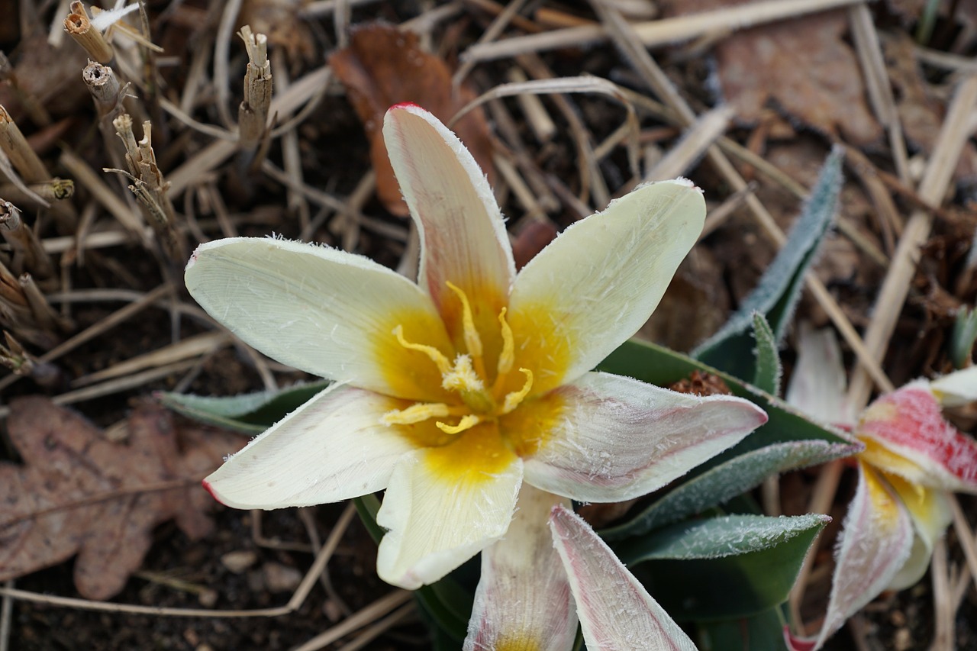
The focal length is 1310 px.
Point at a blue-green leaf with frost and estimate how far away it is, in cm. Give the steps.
Location: (726, 483)
Endpoints: (601, 536), (853, 444)
Apparent size = √((853 - 601)² + (536 - 444)²) = 268 px
Actual size ≈ 4.3 cm
Depth = focal length × actual size / apparent size = 1310 × 4.3 / 268 = 21.0 cm
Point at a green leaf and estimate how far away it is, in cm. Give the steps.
Location: (683, 366)
Endpoints: (614, 351), (857, 445)
Apparent size = √((857 - 614)² + (445 - 351)²) = 261 px
Actual size ≈ 4.3 cm
Depth = focal length × actual size / apparent size = 1310 × 4.3 / 261 = 21.6 cm
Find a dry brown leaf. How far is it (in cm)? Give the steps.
Location: (396, 82)
Endpoints: (353, 30), (489, 182)
Apparent size = √((489 - 353)² + (182 - 30)²) = 204 px
Actual size ≈ 4.0 cm
Depth = focal length × actual size / apparent size = 1310 × 4.0 / 204 = 25.7 cm
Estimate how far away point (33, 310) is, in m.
0.234
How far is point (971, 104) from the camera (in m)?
0.284
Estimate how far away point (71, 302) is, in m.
0.254
